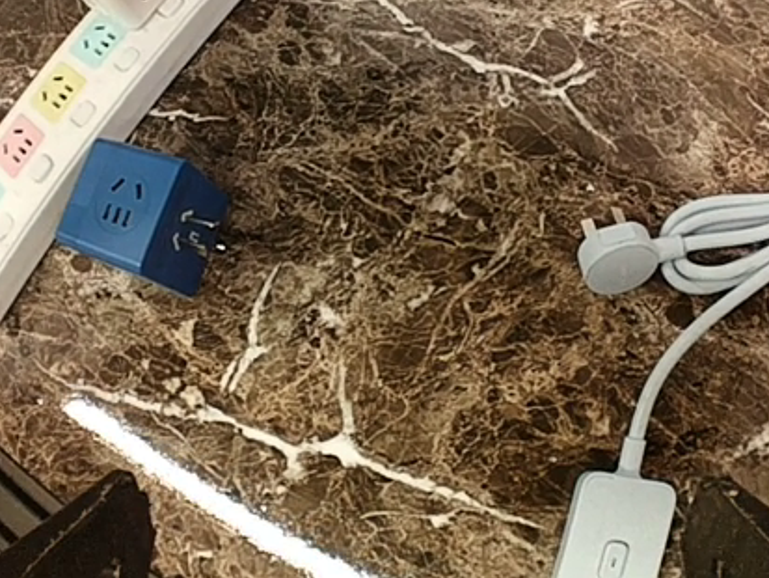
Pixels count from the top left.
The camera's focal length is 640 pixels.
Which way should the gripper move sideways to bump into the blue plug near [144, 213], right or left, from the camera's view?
left

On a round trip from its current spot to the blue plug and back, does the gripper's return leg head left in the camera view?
no

